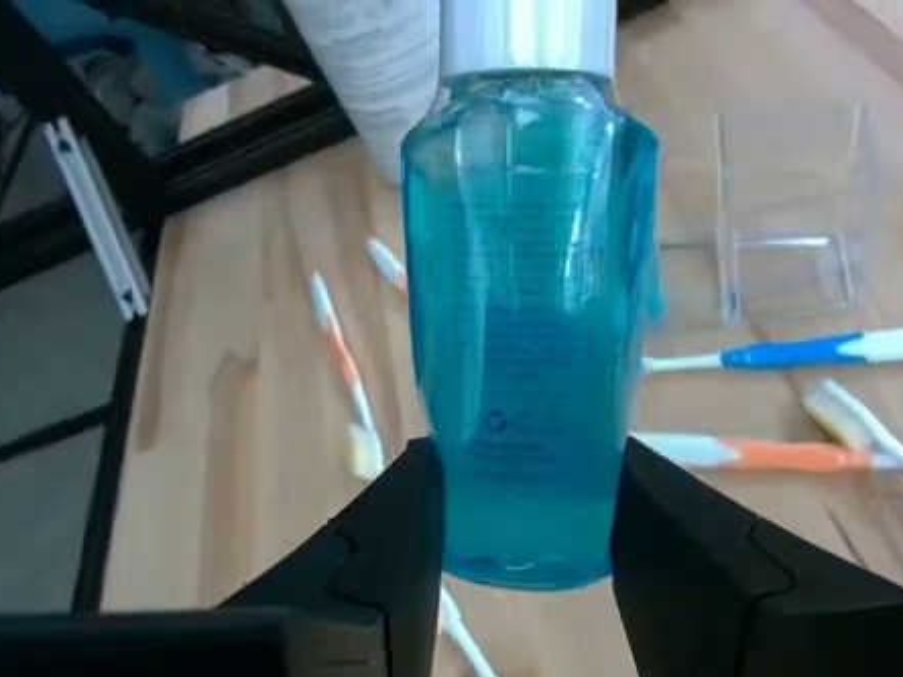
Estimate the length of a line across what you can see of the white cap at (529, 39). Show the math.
True size ≈ 2.2 cm
Opposite edges: (442, 39), (613, 39)
Size in pixels = 613 - 442 = 171 px
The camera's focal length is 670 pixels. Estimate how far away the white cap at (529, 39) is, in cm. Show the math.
Depth = focal length · true size / size in pixels = 670 · 2.2 / 171 = 8.6 cm
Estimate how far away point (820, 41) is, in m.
0.419
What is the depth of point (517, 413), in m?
0.090
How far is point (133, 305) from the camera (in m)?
0.501
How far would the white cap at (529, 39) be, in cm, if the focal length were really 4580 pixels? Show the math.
Depth = focal length · true size / size in pixels = 4580 · 2.2 / 171 = 58.9 cm
